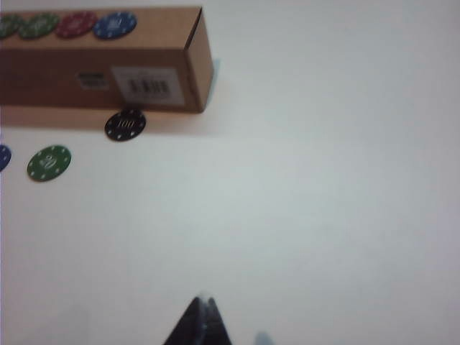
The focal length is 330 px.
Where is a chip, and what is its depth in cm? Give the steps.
Location: (125, 125)
Endpoints: (107, 135), (143, 115)
Apparent size = sqrt((143 - 107)^2 + (135 - 115)^2) = 41 px
True size ≈ 3.9 cm
Distance = focal length * true size / apparent size = 330 * 3.9 / 41 = 31.4 cm
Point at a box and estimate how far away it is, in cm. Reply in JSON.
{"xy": [43, 80], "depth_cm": 31.2}
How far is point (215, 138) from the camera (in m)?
0.293
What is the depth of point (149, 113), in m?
0.321
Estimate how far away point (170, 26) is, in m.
0.279
